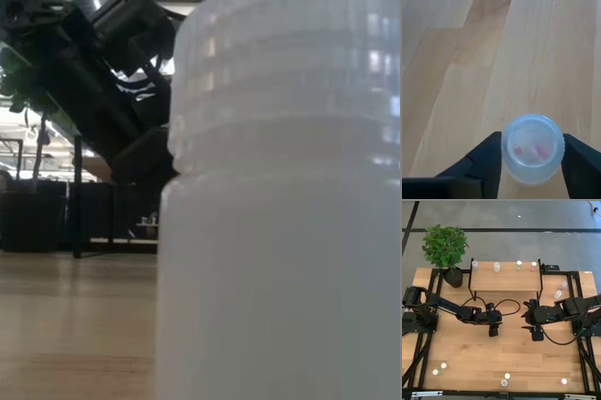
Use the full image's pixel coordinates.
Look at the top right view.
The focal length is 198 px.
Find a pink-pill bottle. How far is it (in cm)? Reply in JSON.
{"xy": [532, 148], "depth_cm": 9.6}
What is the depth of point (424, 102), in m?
0.19
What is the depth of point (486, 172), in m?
0.07
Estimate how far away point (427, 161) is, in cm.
16.5
